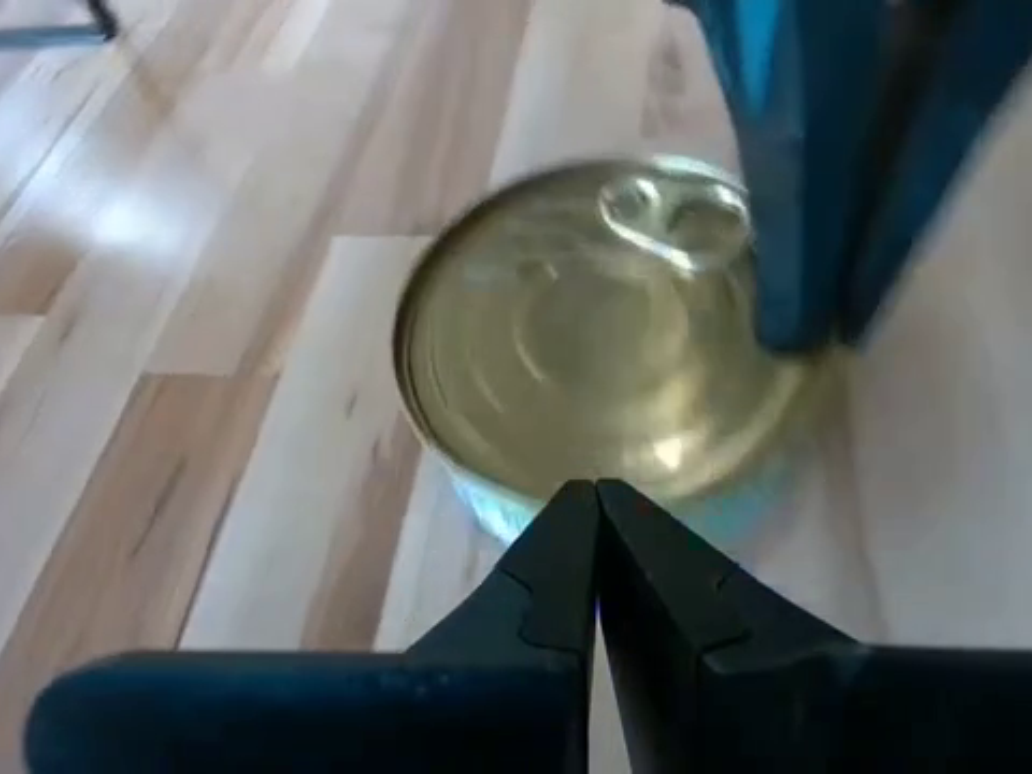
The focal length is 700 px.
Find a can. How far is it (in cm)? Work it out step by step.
Position in the image: (583, 368)
Opposite edges: (394, 353), (755, 345)
Size in pixels = √((755 - 394)² + (353 - 345)²) = 361 px
Real size ≈ 8.6 cm
Distance from the camera = focal length × real size / size in pixels = 700 × 8.6 / 361 = 16.7 cm
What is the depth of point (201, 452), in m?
0.17
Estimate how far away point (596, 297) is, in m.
0.16
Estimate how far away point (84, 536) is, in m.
0.17
